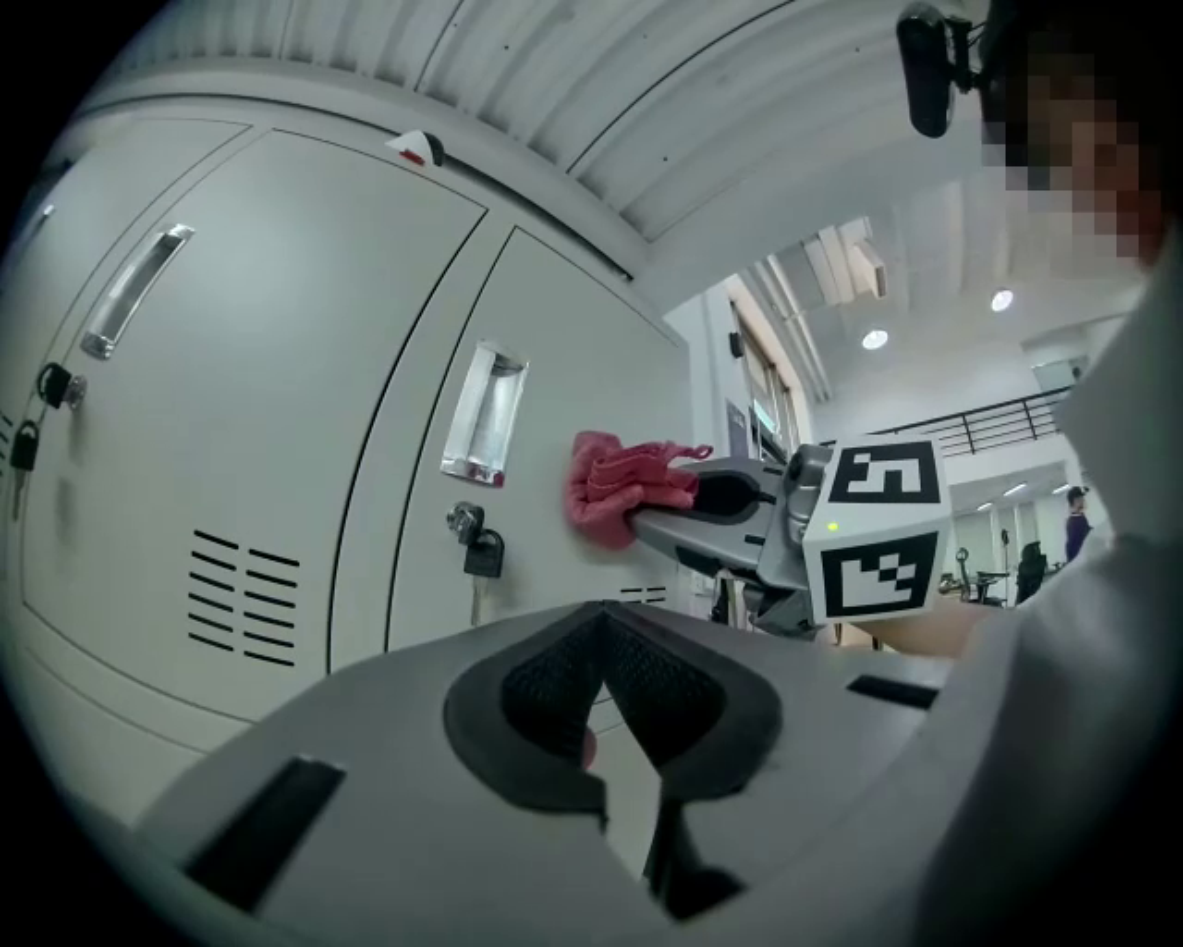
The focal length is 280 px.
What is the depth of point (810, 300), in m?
2.948
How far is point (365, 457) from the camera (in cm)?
13.0
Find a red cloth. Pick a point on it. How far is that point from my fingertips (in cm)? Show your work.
Where the fingertips would meet: pixel (613, 597), depth: about 11.0 cm
Red cloth: pixel (610, 481), depth: about 17.9 cm
Ahead = object depth - fingertip depth = 17.9 - 11.0 = 6.9 cm
Right of the fingertips: about 0.3 cm
Down from the fingertips: about -4.5 cm
Total distance = sqrt(ahead^2 + right^2 + down^2) = sqrt(6.9^2 + 0.3^2 + (-4.5)^2) = 8.2 cm
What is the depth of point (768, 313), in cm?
299.2
